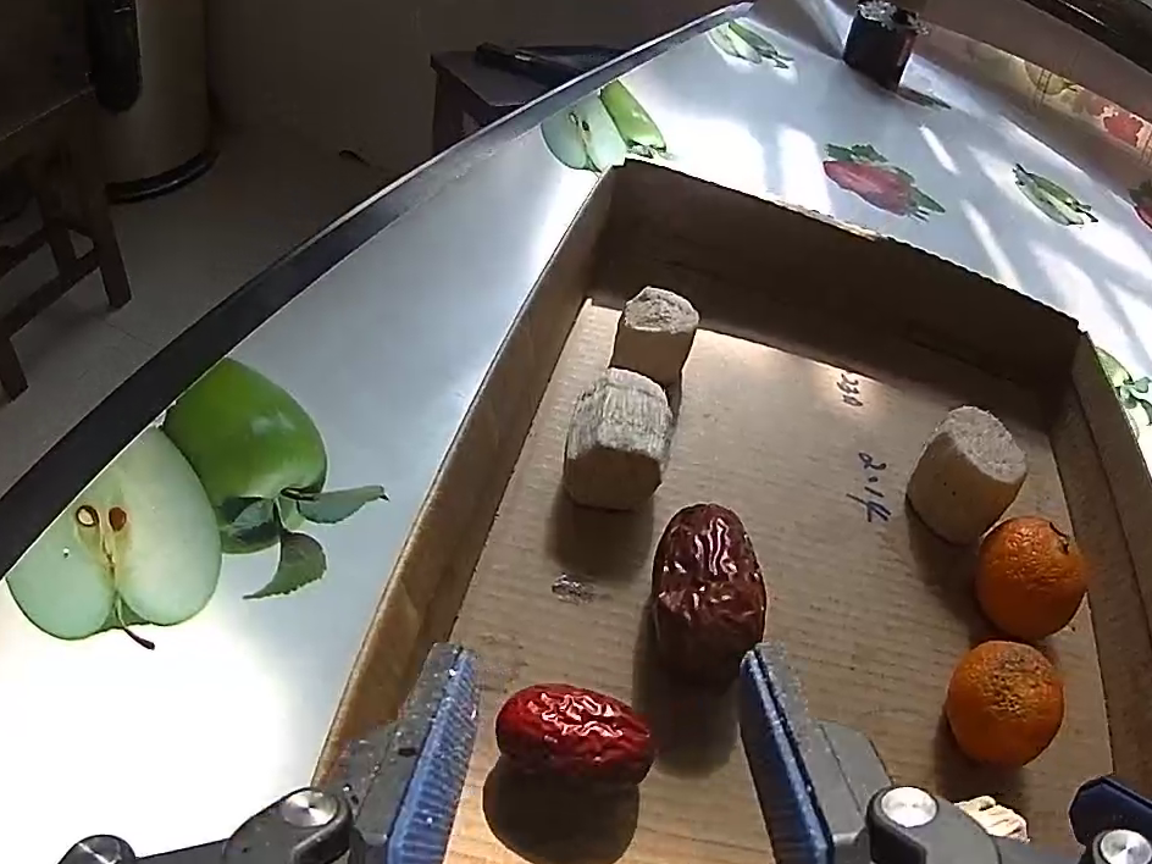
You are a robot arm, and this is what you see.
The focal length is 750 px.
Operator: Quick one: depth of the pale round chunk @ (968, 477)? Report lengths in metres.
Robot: Estimated at 0.194 metres.
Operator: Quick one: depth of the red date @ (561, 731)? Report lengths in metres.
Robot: Estimated at 0.137 metres.
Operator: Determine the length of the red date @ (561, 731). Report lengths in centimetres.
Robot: Best guess, 3.1 centimetres.
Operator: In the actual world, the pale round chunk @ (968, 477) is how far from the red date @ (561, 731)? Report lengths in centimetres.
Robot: I'd say 13.2 centimetres.
